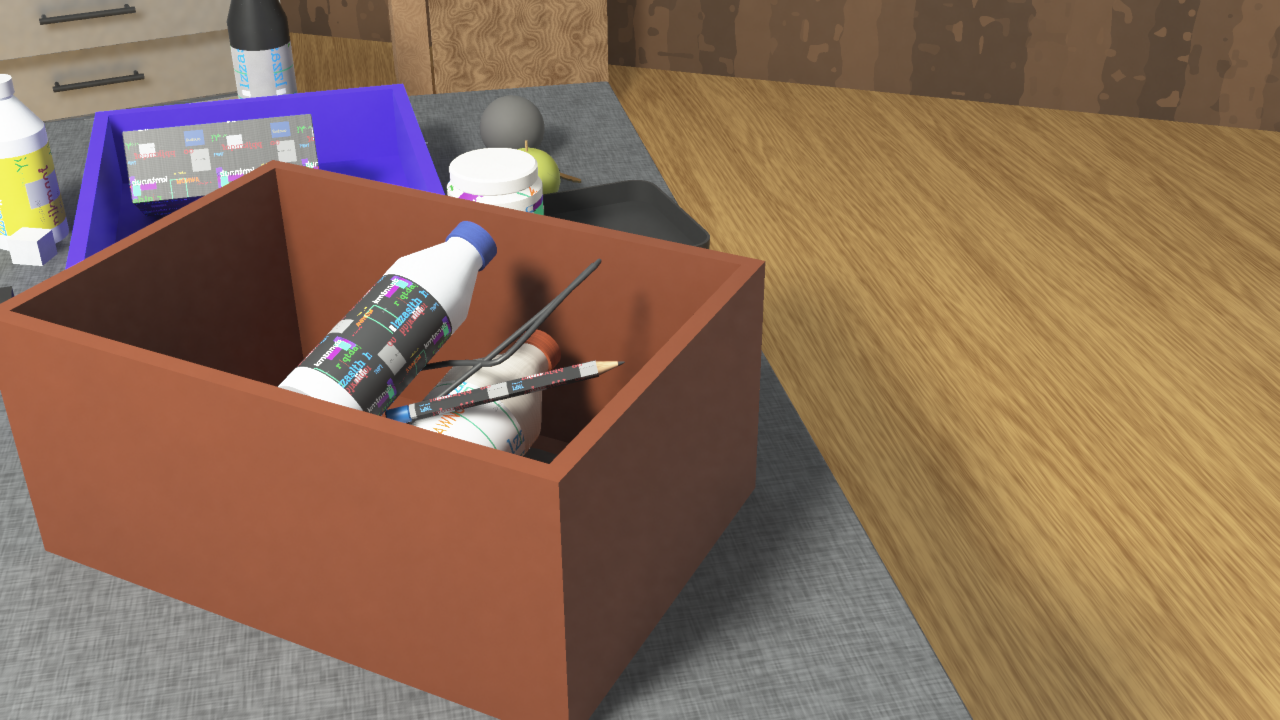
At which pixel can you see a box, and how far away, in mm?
(209, 157), 1239 mm

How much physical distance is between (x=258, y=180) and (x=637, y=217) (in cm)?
43.0

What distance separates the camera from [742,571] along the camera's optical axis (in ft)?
2.816

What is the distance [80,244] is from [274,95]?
37.5cm

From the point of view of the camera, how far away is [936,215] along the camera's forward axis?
318.2cm

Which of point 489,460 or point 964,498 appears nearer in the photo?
point 489,460

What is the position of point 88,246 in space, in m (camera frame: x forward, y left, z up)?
(1.104, 0.439, 0.090)

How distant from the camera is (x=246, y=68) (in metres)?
1.402

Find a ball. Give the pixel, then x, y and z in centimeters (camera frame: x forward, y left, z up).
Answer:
(511, 123), at (139.4, 12.9, 23.8)

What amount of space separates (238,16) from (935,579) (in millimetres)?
1269

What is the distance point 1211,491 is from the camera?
2246mm

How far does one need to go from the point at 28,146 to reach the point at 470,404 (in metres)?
0.643

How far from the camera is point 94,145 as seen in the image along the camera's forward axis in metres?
1.280

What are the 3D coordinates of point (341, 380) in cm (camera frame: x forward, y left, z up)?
(77.0, 16.6, -1.1)

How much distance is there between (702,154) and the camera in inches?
138.24

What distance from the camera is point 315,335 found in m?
1.044

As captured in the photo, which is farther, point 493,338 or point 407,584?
point 493,338

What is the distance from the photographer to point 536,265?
36.10 inches

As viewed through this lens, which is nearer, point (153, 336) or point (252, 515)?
point (252, 515)
